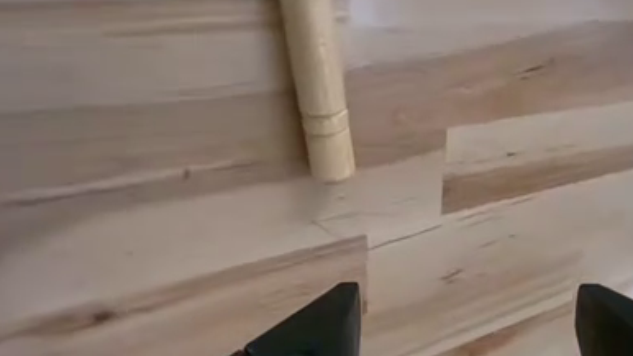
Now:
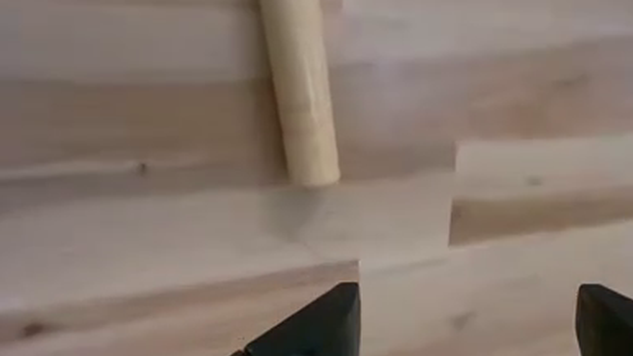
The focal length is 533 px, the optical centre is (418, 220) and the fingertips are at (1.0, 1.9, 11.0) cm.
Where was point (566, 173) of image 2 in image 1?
[536, 145]
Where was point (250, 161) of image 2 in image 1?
[277, 160]
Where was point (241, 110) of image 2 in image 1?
[268, 117]
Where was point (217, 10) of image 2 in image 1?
[244, 32]
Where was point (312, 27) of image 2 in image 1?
[331, 46]
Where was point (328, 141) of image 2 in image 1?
[346, 142]
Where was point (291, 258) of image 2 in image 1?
[311, 238]
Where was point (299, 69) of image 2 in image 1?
[321, 83]
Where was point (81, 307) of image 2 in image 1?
[140, 294]
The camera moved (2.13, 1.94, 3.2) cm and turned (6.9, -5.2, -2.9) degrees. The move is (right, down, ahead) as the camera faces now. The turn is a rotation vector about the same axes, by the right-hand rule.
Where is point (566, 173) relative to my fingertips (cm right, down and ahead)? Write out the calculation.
In image 1: (536, 145)
Lens distortion: small
Without the rotation = (536, 145) rotated by (-6.9, 5.2, 2.9) degrees = (589, 216)
Shift in y = 216 - 173 = 43 px
Pixels from centre = 216 - 220 = -4 px
Depth = (focal length * move down - pixels from centre * move ahead) / shift = (533 * 1.94 - (-4) * 3.2) / 43 = (1034.02 - (-12.8)) / 43 = 1046.82 / 43 = 24.3 cm
Right of the camera = (x - centre x) * depth / focal length = (566 - 418) * 24.3 / 533 = 6.7 cm
Down from the camera = (y - centre y) * depth / focal length = (173 - 220) * 24.3 / 533 = -2.1 cm
From the fingertips = (right, down, depth) - fingertips = (6.7, -2.1, 24.3) - (1.0, 1.9, 11.0) = (5.7, -4.0, 13.3) cm
If I closed now, would that point be between the fingertips? no
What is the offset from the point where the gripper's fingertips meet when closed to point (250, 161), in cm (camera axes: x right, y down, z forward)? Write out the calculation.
In image 1: (277, 160)
Lens distortion: small
Without the rotation = (277, 160) rotated by (-6.9, 5.2, 2.9) degrees = (330, 219)
Shift in x = 330 - 250 = 80 px
Pixels from centre = 330 - 418 = -88 px
Depth = (focal length * move right - pixels from centre * move ahead) / shift = (533 * 2.13 - (-88) * 3.2) / 80 = (1135.29 - (-281.6)) / 80 = 1416.89 / 80 = 17.7 cm
Right of the camera = (x - centre x) * depth / focal length = (250 - 418) * 17.7 / 533 = -5.6 cm
Down from the camera = (y - centre y) * depth / focal length = (161 - 220) * 17.7 / 533 = -2.0 cm
From the fingertips = (right, down, depth) - fingertips = (-5.6, -2.0, 17.7) - (1.0, 1.9, 11.0) = (-6.6, -3.9, 6.7) cm
If I closed now, would that point be between the fingertips? no
